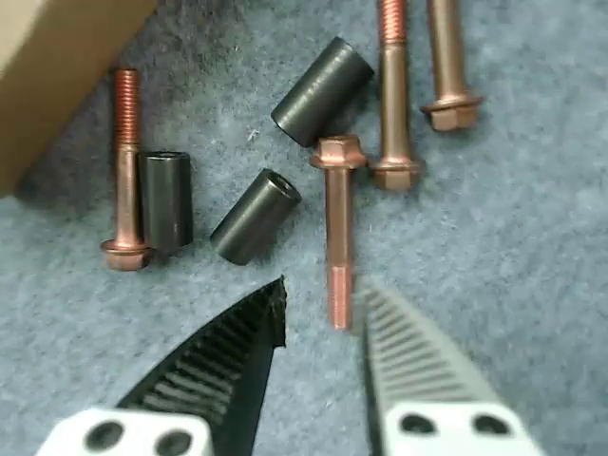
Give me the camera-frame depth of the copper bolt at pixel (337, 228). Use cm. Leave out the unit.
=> 15.7
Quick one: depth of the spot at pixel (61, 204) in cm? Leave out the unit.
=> 17.5
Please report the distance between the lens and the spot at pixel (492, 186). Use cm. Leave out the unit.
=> 15.7
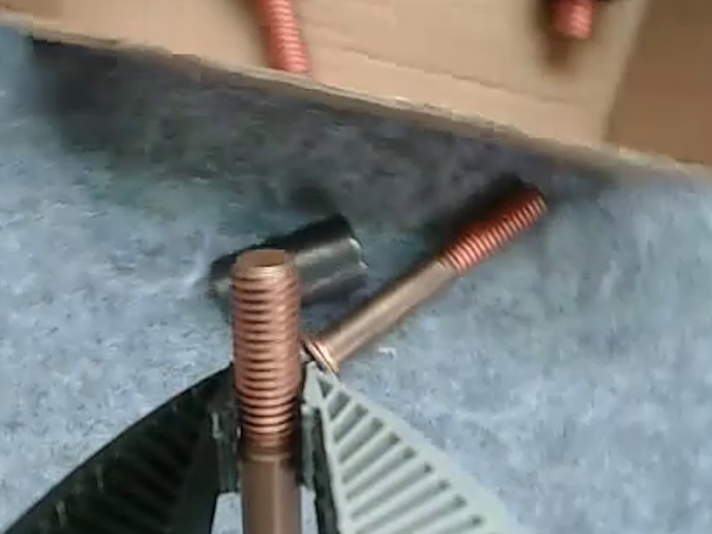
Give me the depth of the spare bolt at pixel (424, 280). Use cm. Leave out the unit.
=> 19.3
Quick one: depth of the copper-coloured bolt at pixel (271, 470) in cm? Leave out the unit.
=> 11.6
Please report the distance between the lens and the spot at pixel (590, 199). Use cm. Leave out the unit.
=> 20.5
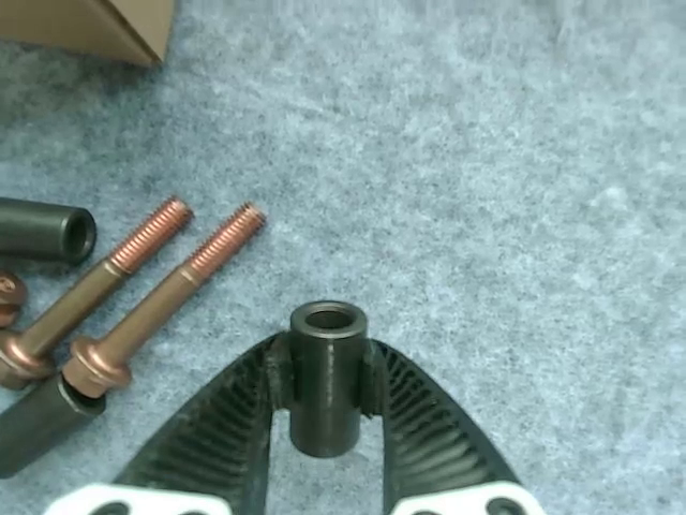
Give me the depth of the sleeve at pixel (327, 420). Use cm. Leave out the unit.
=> 11.6
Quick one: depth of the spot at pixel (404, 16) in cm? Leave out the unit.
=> 15.9
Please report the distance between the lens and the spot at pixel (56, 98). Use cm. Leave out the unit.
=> 15.8
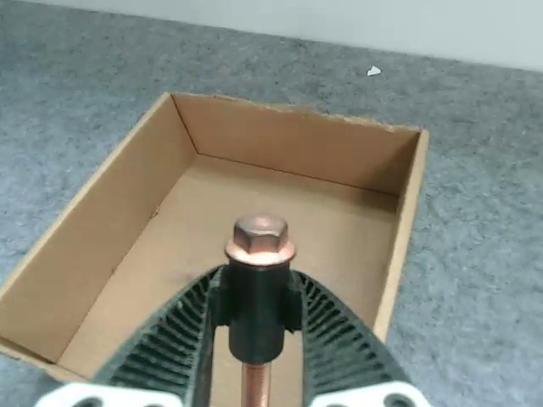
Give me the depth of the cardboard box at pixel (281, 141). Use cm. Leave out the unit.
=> 22.7
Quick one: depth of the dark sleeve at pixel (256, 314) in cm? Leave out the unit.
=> 11.2
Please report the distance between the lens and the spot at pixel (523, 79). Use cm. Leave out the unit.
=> 27.3
